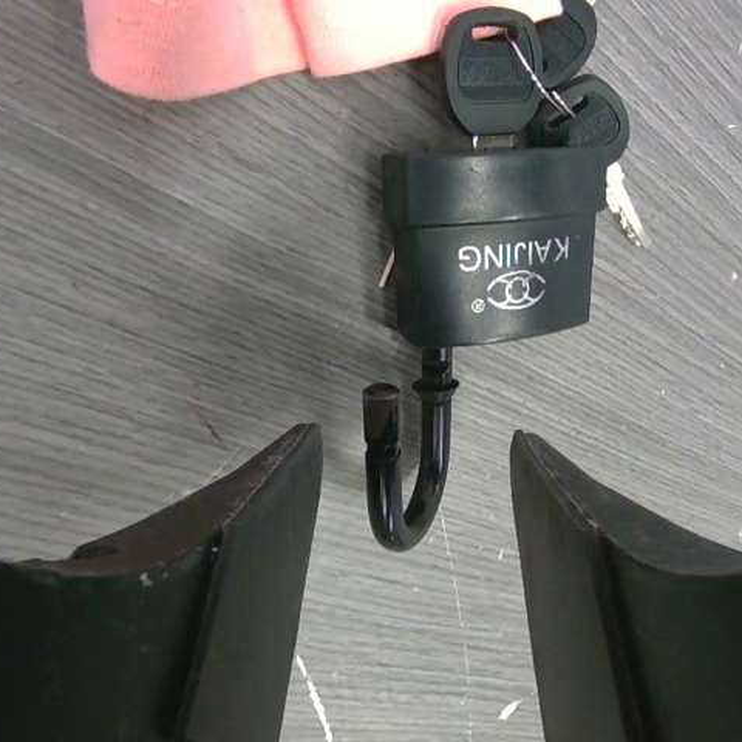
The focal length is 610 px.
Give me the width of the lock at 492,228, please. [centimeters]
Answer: Approx. 5.3 cm
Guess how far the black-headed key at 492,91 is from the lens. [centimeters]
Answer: Approx. 14.2 cm
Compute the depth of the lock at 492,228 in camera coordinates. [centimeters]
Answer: Approx. 14.4 cm
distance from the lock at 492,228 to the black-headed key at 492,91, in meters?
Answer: Approx. 0.032 m
